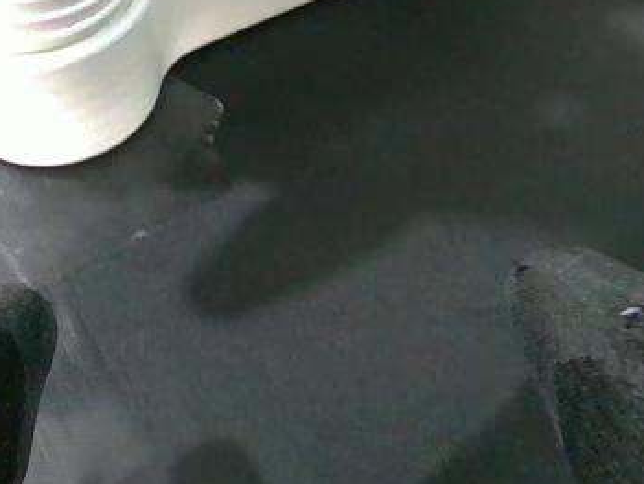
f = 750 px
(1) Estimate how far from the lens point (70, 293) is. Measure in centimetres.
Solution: about 17.0 cm
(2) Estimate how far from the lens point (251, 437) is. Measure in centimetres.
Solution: about 15.7 cm
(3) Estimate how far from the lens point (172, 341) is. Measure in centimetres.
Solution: about 16.6 cm
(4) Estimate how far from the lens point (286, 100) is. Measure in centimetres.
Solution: about 20.5 cm
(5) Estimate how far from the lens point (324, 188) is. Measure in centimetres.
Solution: about 19.1 cm
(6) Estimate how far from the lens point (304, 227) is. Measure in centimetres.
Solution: about 18.5 cm
